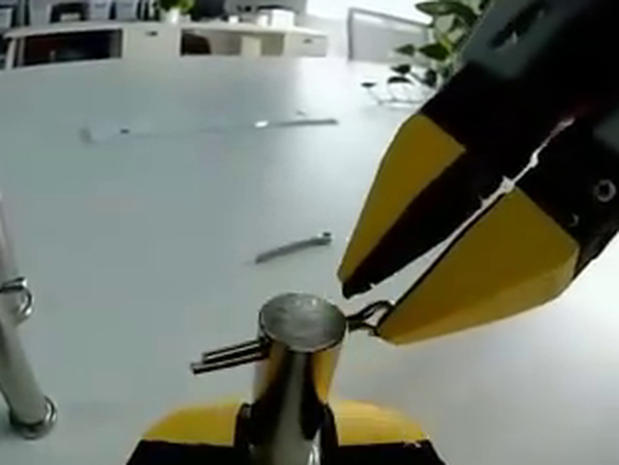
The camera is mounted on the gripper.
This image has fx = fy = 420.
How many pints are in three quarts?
There are six pints in three quarts.
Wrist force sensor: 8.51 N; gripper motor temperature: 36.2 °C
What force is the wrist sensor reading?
8.51 N
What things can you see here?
Yellow and black gripper jaws, metal pins, a split pin, a white table, plants, a white cabinet
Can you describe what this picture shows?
Yellow and black gripper jaws are next to the looped end of a split pin that passes through an upright metal pin, above a white table.
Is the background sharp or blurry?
Somewhat blurry
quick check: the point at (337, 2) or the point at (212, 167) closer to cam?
the point at (212, 167)
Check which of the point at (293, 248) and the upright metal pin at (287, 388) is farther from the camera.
the point at (293, 248)
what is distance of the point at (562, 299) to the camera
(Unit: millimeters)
about 229 mm
